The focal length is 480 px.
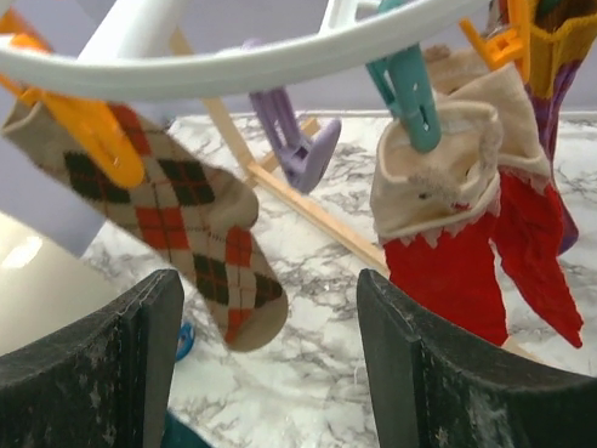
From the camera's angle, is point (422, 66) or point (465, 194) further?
point (465, 194)

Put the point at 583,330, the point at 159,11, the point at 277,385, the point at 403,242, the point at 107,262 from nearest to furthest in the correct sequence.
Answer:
the point at 159,11 < the point at 403,242 < the point at 583,330 < the point at 277,385 < the point at 107,262

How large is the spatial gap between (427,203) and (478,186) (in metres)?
0.026

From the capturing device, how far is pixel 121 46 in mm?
164

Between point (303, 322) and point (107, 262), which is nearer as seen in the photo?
point (303, 322)

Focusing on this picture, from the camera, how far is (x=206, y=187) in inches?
13.59

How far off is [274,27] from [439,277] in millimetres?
536

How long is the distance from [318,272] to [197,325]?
179 millimetres

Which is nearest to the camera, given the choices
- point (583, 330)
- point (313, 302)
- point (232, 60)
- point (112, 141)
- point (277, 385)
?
point (232, 60)

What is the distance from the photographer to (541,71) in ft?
0.836

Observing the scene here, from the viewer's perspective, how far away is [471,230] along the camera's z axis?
273 millimetres

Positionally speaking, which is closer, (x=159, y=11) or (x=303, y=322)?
(x=159, y=11)

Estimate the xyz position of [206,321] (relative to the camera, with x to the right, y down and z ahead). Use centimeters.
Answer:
(-12.4, 13.0, 63.8)

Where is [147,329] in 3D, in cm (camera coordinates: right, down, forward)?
(-3.6, 2.5, 11.1)

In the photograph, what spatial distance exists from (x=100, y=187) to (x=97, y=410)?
0.723ft

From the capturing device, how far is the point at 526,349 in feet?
1.573

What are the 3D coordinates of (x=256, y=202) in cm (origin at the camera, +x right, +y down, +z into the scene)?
(-3.3, -1.7, 37.1)

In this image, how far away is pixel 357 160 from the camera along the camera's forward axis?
2.357 feet

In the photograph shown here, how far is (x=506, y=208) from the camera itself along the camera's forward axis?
12.17 inches

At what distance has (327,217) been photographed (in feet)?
2.029

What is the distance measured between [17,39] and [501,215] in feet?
0.947

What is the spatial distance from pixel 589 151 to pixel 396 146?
0.486m

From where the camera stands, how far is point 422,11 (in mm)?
166
